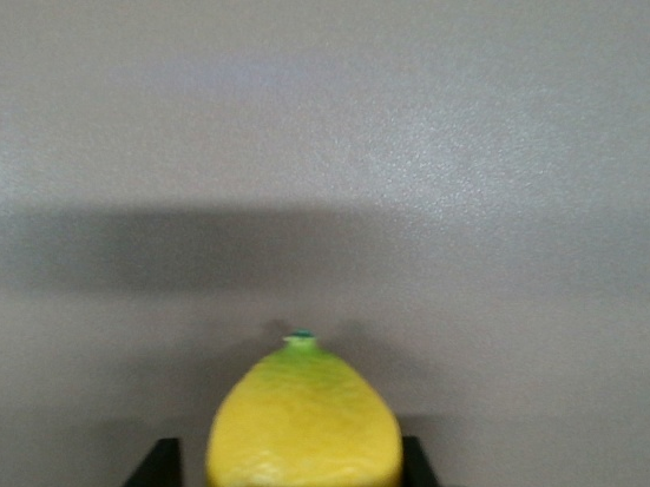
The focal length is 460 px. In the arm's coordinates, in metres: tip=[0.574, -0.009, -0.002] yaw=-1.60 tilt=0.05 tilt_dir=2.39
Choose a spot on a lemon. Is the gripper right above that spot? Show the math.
Lemon: pixel (301, 449)
Where the gripper would land: (289, 449)
Error right in the picture ~ 0.008 m
Error up in the picture ~ 0.029 m
Picture right, in the arm's axes = (cos(yaw), sin(yaw)) = (cos(-1.60), sin(-1.60)) = (-0.029, -1.000)
Picture up, in the arm's axes = (-sin(yaw), cos(yaw)) = (1.000, -0.029)
Move = error right * picture right + error up * picture up = 0.008 * (-0.029, -1.000) + 0.029 * (1.000, -0.029) = (0.029, -0.009) m
Target = tip + move = (0.574, -0.009) + (0.029, -0.009) = (0.603, -0.018) m
Length of the move = sqrt(0.029**2 + (-0.009)**2) = 0.030 m
Lined up (within 0.02 m)? 0.030 >= 0.02, so no
